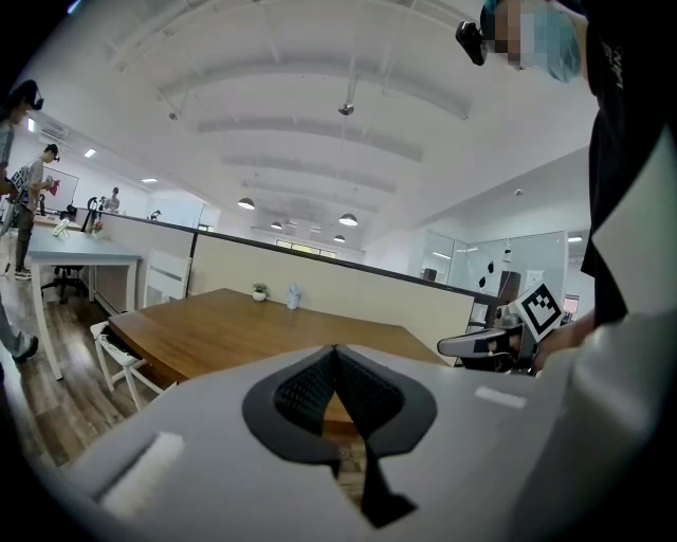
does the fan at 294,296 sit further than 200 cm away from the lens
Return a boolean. False
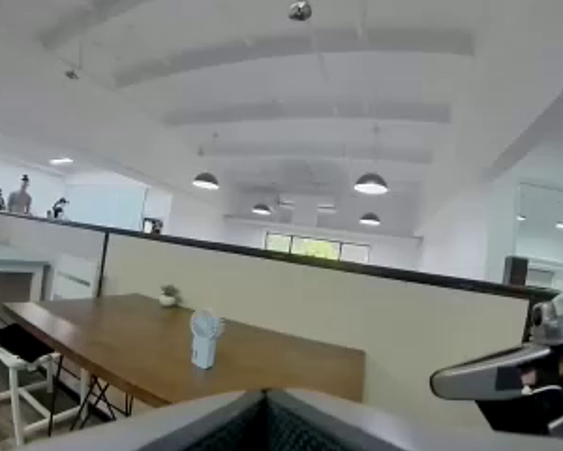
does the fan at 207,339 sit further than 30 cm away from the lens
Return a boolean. True
